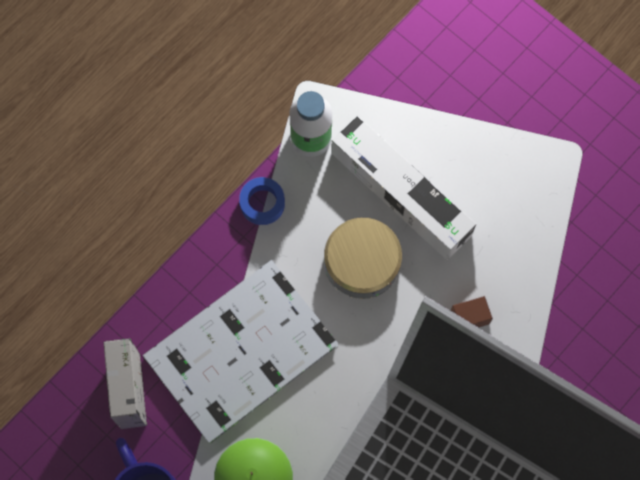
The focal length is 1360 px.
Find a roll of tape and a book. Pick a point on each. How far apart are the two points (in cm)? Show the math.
Roll of tape: pixel (260, 186), depth ≈ 152.4 cm
Book: pixel (240, 351), depth ≈ 147.3 cm
Gap across the image ≈ 18.1 cm
Depth gap = 152.4 - 147.3 = 5.1 cm
Straight-line distance = sqrt(gap across the image^2 + depth gap^2) = sqrt(18.1^2 + 5.1^2) = 18.8 cm
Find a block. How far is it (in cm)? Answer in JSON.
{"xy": [474, 311], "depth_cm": 146.9}
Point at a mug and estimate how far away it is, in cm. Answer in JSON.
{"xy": [139, 469], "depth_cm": 139.6}
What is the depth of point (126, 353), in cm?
140.2
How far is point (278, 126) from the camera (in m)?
2.493
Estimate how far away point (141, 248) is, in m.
2.426
